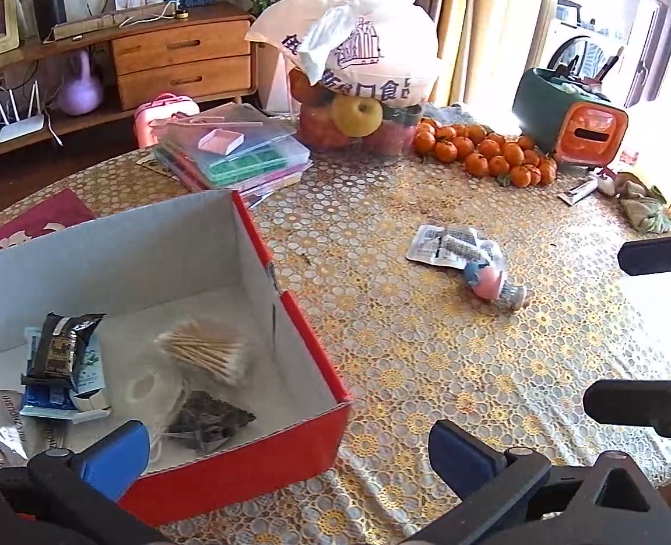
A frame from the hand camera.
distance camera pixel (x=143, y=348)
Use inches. About 13.8 in
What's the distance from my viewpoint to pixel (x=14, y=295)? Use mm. About 299 mm
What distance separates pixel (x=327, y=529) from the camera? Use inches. About 10.4 in
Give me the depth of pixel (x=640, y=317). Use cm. About 46.1 cm
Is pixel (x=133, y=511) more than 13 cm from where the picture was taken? Yep
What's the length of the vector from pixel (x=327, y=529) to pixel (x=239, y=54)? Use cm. About 160.9 cm
